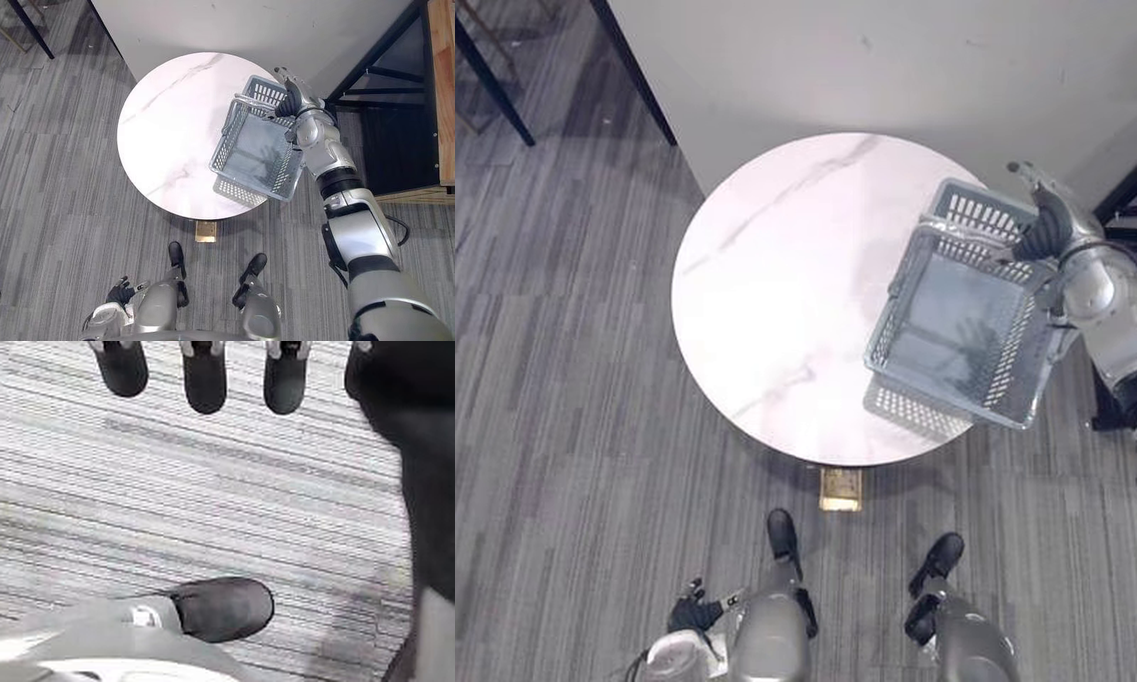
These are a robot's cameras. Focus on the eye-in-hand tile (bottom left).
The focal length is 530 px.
Question: farther from camera: point [21, 493] than point [297, 378]?
Answer: yes

Question: the camera and point [27, 575] less than 40 centimetres apart?
Answer: no

Question: Length of the straight line joining point [27, 575] and point [297, 378], in cm? Answer in a sentence.
Answer: Measured point to point, point [27, 575] and point [297, 378] are 48.2 centimetres apart.

Question: Which lies at the greater depth: point [442, 508] or point [236, 596]? Answer in a sentence.
Answer: For point [442, 508] versus point [236, 596], the deeper object is point [236, 596].

Question: How much distance separates the camera from point [202, 383], in cm? Answer in a sentence.
Answer: The depth of point [202, 383] is 18.2 centimetres.

Question: Tell me the distance from the viewpoint to point [39, 468]. I need it in cm. Answer in a sentence.
Answer: In this image, the depth of point [39, 468] is roughly 60.4 centimetres.

